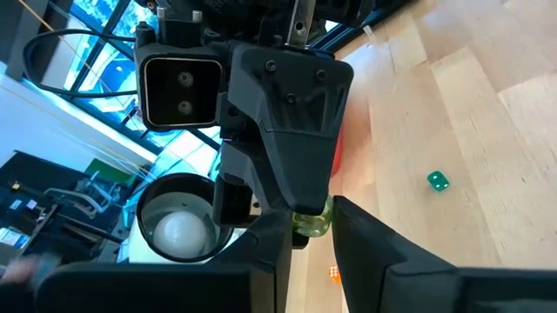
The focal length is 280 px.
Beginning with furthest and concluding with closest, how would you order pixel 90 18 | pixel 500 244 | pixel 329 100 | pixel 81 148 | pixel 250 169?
pixel 81 148
pixel 90 18
pixel 500 244
pixel 250 169
pixel 329 100

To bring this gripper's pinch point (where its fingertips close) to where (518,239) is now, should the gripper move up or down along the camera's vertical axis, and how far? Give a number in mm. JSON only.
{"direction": "down", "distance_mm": 43}

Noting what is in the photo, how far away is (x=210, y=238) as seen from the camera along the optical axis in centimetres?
35.1

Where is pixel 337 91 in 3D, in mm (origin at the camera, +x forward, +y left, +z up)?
(121, -24, 29)

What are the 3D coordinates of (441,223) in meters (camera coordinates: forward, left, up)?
(0.260, -0.150, -0.060)

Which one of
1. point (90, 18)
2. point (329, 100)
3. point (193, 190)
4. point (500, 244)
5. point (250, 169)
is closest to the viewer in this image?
point (329, 100)

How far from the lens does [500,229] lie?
0.740ft

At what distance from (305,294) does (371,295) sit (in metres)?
0.283

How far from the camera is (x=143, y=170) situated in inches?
159.14

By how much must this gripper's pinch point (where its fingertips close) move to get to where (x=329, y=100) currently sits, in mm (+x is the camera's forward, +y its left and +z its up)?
(10, -10, 44)

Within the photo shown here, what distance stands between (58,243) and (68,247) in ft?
0.425

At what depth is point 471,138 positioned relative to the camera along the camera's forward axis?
28.7cm

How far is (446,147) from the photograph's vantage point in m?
0.301

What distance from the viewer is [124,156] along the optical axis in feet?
12.822

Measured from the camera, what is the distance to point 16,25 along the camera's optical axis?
279.4 cm

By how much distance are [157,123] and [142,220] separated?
20.8 centimetres

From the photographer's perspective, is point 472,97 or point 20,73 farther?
point 20,73

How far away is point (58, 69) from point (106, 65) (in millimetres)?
533

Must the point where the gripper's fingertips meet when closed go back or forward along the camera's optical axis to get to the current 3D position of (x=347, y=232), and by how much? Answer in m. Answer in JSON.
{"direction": "back", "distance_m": 0.029}

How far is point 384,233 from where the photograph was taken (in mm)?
74

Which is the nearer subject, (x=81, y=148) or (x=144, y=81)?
(x=144, y=81)

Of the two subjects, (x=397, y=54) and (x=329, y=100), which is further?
(x=397, y=54)

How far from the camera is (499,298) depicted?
3.6 cm

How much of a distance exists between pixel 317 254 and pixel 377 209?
0.091 m

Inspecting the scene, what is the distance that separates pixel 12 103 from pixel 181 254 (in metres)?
4.220

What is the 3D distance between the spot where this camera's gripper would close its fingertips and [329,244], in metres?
0.249

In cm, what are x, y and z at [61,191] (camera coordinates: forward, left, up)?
(311.2, 246.1, -36.4)
